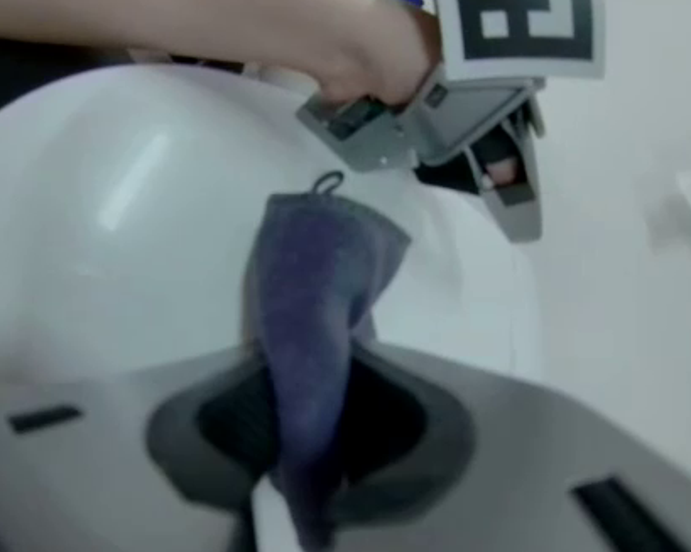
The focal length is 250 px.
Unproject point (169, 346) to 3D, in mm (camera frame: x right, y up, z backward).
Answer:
(-64, -30, -84)

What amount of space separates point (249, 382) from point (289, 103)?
148 mm

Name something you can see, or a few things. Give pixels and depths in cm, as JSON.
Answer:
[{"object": "cloth", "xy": [318, 296], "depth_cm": 9.0}, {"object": "lid", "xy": [87, 211], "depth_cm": 6.6}]

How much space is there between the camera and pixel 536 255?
23.86 inches

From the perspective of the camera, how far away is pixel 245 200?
4.26 inches

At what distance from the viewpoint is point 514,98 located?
0.236 ft

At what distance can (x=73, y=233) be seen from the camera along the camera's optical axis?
0.206 feet

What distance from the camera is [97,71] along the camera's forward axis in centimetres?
5.8

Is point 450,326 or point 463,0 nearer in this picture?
point 463,0

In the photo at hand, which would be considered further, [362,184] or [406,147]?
[362,184]

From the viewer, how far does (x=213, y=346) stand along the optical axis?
95mm

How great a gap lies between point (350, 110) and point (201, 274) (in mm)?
115

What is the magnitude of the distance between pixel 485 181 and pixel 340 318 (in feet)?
0.360

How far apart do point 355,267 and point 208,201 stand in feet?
0.225

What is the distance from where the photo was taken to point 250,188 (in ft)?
0.362

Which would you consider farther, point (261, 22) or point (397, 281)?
point (397, 281)

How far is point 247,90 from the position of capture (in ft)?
0.361

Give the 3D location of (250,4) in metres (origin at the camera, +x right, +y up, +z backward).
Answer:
(-0.034, 0.104, -0.059)
